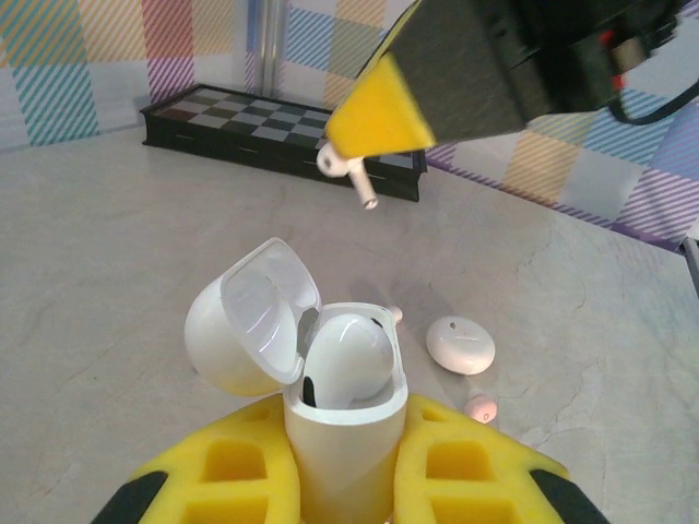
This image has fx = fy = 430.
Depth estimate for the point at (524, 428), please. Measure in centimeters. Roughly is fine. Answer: 27 cm.
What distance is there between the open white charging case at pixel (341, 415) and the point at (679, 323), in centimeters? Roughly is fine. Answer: I get 47 cm.
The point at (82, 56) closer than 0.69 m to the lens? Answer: Yep.
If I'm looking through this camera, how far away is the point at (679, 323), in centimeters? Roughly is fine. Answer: That's 41 cm.
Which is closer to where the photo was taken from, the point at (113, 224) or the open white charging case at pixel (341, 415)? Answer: The open white charging case at pixel (341, 415) is nearer the lens.
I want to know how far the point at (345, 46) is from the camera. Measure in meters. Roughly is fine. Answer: 0.73 m, roughly.
